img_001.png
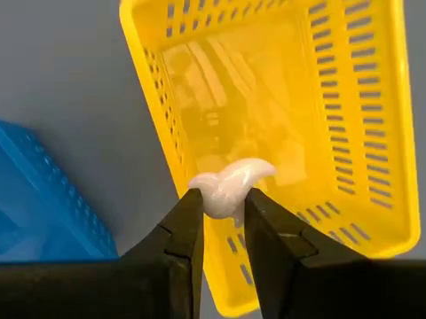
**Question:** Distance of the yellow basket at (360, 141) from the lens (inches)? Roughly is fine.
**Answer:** roughly 7 inches

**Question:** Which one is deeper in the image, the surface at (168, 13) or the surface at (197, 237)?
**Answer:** the surface at (168, 13)

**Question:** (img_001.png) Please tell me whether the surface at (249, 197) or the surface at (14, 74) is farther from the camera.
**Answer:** the surface at (14, 74)

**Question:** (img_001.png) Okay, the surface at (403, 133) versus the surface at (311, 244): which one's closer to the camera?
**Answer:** the surface at (311, 244)

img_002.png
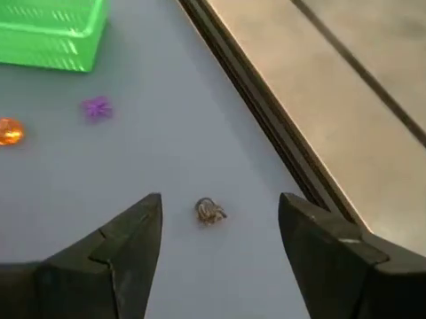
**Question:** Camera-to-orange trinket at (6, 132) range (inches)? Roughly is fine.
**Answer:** roughly 9 inches

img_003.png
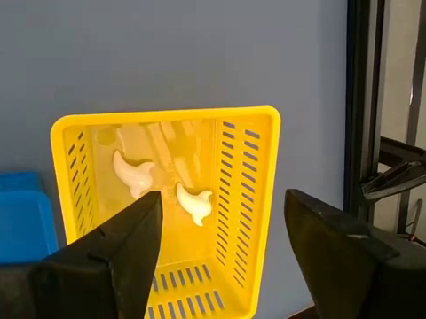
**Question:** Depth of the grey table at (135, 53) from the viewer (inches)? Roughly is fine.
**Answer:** roughly 7 inches

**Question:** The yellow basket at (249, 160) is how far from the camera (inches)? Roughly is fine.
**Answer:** roughly 7 inches

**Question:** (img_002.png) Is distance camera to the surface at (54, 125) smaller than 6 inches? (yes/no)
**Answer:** no

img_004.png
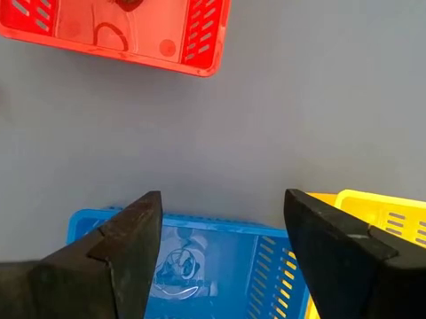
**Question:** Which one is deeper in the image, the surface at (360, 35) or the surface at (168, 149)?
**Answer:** the surface at (360, 35)

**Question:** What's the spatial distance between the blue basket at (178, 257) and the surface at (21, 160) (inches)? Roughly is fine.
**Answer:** roughly 5 inches

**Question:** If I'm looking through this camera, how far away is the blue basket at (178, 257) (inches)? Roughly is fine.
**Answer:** roughly 9 inches

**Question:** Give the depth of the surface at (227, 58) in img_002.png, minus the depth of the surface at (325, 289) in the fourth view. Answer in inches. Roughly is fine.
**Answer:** 9 inches

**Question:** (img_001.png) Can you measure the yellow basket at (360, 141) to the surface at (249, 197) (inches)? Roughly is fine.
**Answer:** roughly 4 inches

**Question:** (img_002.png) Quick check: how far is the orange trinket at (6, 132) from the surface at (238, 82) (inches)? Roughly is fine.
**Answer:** roughly 9 inches

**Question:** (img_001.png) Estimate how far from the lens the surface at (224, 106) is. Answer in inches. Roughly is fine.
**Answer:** roughly 7 inches

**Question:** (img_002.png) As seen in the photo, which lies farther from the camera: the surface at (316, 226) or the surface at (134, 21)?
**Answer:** the surface at (134, 21)

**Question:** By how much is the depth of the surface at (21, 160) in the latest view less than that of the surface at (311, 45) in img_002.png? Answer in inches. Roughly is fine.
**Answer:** 56 inches

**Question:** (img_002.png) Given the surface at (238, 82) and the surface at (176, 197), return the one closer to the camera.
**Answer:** the surface at (176, 197)

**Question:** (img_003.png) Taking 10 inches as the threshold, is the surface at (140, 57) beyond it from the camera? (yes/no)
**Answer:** no

